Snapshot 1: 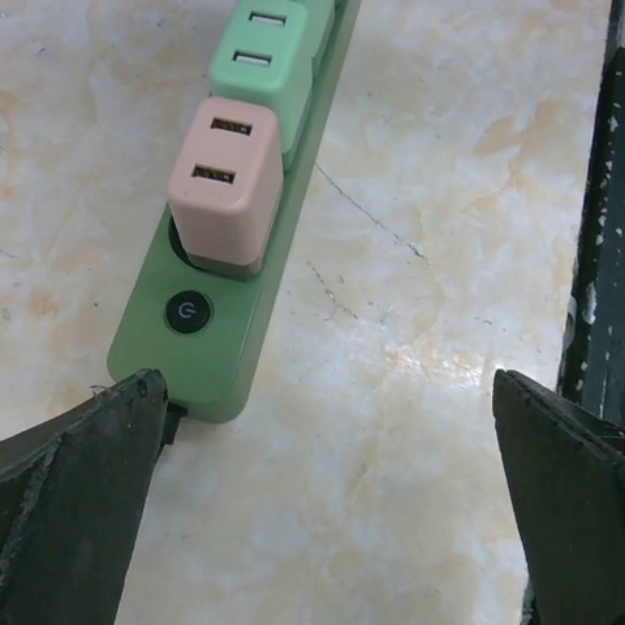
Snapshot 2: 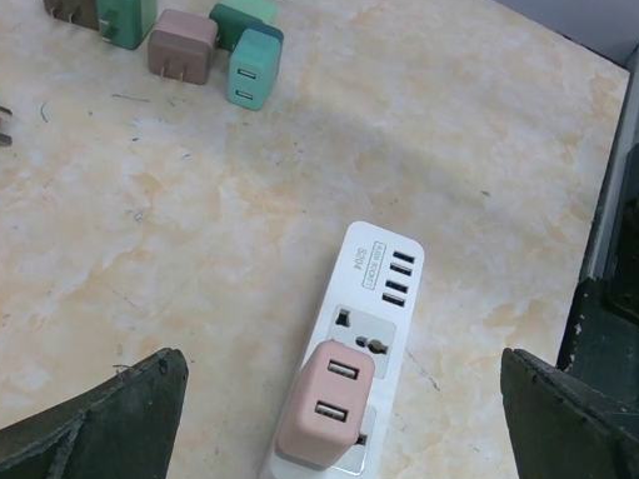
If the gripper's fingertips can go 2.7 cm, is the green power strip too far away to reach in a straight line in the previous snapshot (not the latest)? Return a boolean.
True
